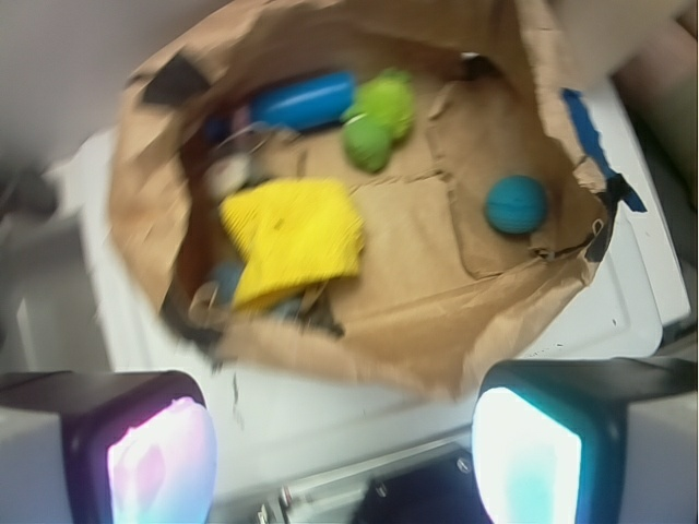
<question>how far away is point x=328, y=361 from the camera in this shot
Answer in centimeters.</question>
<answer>14.2 centimeters</answer>
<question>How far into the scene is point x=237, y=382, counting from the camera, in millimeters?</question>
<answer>260 millimeters</answer>
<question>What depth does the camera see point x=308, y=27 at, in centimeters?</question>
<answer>22.7 centimeters</answer>
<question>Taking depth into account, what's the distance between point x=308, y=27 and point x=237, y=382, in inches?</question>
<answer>9.8 inches</answer>
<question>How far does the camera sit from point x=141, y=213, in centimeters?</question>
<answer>16.8 centimeters</answer>
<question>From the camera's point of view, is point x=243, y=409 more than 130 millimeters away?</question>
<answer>yes</answer>
